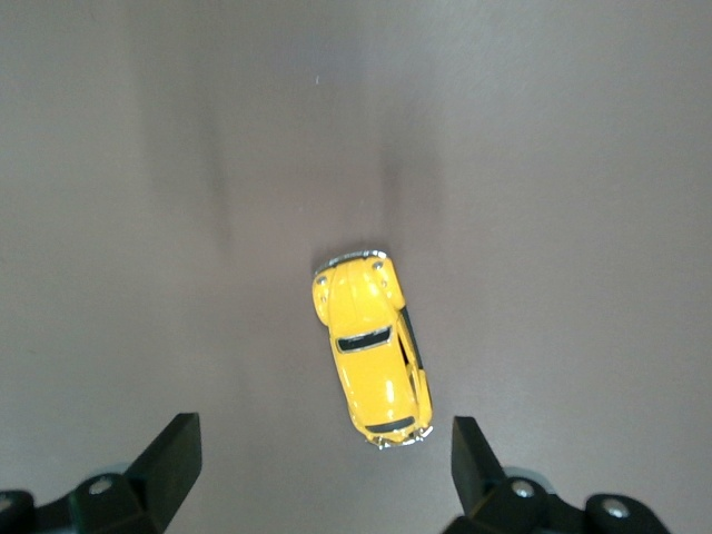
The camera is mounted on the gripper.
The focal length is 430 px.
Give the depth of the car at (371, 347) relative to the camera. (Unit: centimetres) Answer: Somewhere near 21.3 cm.
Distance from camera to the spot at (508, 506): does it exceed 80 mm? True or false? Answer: true
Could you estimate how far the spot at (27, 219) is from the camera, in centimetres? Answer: The depth is 25.1 cm.
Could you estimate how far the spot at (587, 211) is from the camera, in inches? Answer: 8.9 in, roughly.
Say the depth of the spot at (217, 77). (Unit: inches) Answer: That's 9.0 in.
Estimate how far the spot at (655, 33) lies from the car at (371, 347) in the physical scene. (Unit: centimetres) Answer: About 20.7 cm, straight-line.
